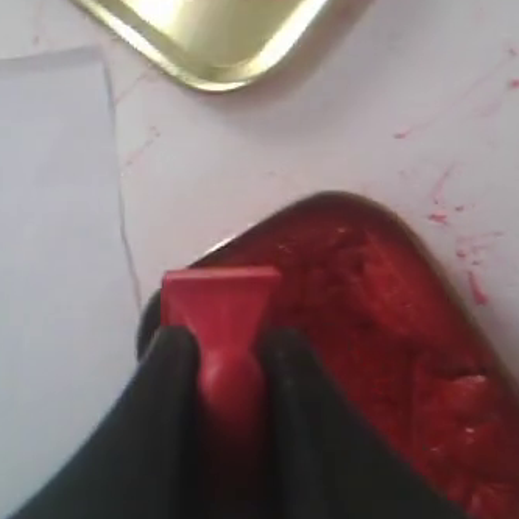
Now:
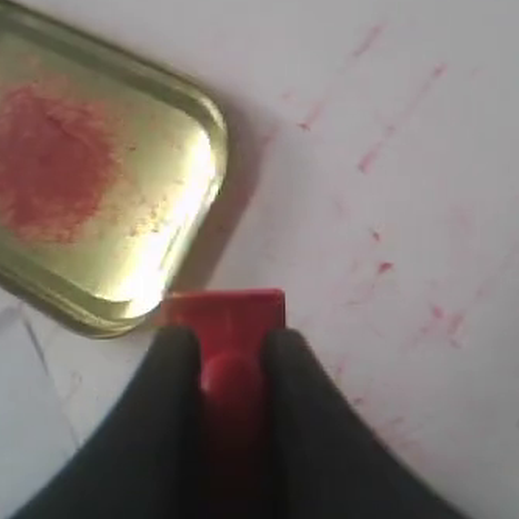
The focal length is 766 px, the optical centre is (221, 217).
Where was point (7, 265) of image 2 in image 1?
[93, 1]
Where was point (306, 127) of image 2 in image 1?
out of view
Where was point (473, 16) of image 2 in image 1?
out of view
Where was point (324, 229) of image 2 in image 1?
[458, 36]
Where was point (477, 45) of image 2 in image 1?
out of view
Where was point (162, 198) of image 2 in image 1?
out of view
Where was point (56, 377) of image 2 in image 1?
[126, 131]
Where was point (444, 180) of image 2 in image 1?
out of view
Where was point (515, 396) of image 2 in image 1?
out of view
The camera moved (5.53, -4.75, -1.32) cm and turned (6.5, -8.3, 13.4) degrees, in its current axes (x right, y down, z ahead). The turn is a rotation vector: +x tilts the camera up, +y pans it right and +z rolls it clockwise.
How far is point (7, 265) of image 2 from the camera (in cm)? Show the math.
Same point in image 1: (93, 1)
Lens distortion: small
Without the rotation = (93, 1) rotated by (-6.5, 8.3, -13.4) degrees = (171, 116)
Parallax in x = 171 - 7 = 164 px
Pixels from centre = 171 - 221 = -50 px
Depth = (focal length * move right - pixels from centre * move ahead) / parallax = (766 * 5.53 - (-50) * (-1.32)) / 164 = (4235.98 - 66) / 164 = 4169.98 / 164 = 25.4 cm
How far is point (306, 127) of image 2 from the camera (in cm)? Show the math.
Same point in image 1: out of view, so can't triangulate
Depth by eye ~ 22.9 cm
